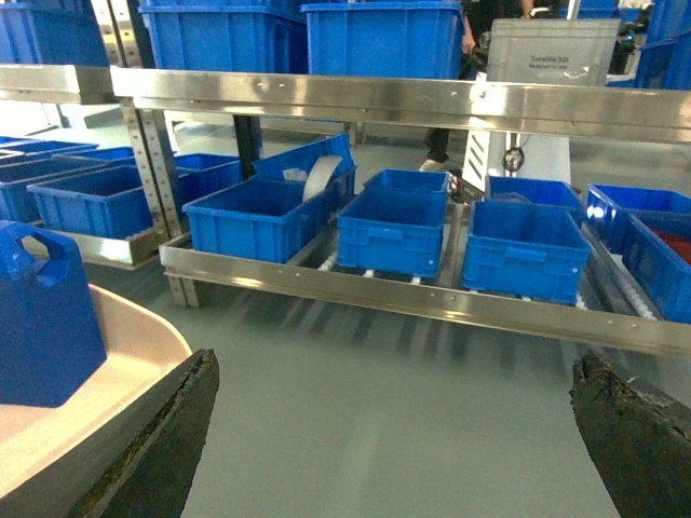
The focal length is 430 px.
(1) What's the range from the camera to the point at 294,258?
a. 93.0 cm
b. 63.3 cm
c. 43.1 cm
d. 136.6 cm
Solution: d
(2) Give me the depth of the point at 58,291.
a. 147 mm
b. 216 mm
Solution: b
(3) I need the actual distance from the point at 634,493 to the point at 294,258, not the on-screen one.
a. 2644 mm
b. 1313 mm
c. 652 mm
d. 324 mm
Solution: b
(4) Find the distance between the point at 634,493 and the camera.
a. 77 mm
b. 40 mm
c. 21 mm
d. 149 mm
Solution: a
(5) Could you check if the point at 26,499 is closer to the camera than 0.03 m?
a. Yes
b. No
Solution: b
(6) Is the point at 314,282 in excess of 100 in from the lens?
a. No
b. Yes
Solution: a
